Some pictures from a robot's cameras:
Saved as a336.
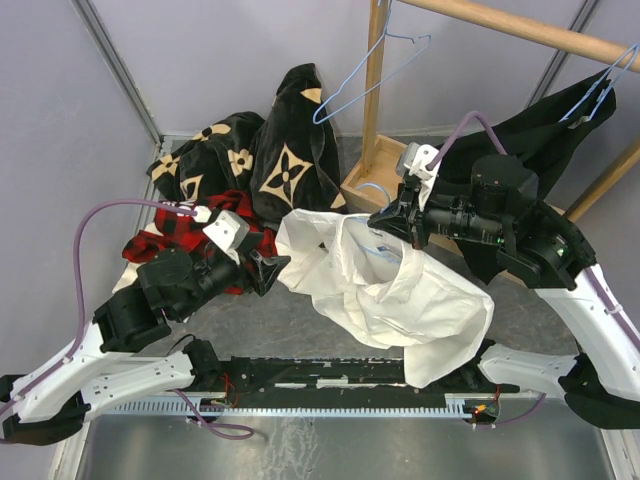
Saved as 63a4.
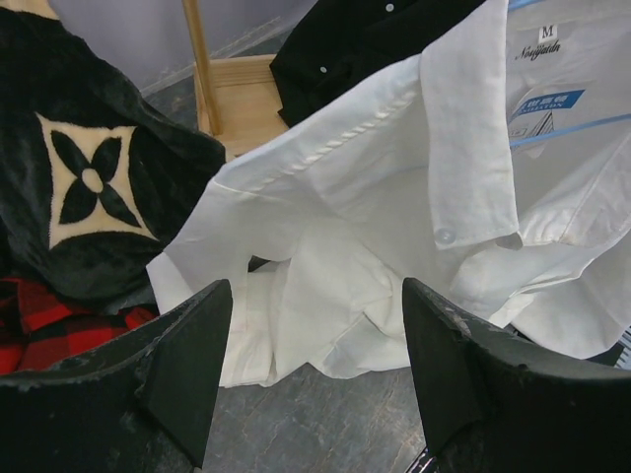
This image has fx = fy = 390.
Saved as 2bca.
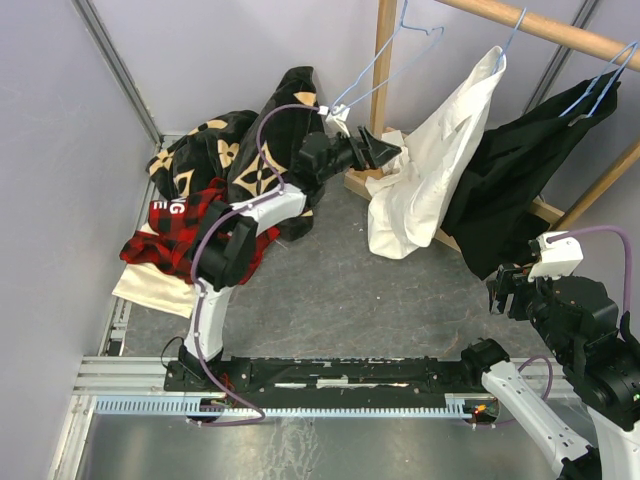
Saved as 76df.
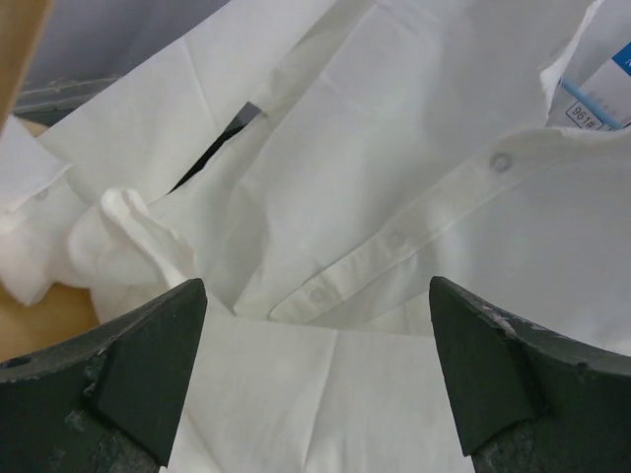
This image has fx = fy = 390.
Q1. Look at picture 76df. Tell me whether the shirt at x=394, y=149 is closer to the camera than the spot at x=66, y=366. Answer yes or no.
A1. No.

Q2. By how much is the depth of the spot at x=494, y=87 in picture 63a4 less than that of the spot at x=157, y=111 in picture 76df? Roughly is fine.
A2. 13 cm.

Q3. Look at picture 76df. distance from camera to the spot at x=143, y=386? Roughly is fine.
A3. Approximately 10 cm.

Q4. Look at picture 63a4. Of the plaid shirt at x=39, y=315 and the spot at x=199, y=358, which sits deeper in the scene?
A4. The plaid shirt at x=39, y=315.

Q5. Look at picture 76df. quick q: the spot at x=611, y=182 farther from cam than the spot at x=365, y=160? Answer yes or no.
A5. No.

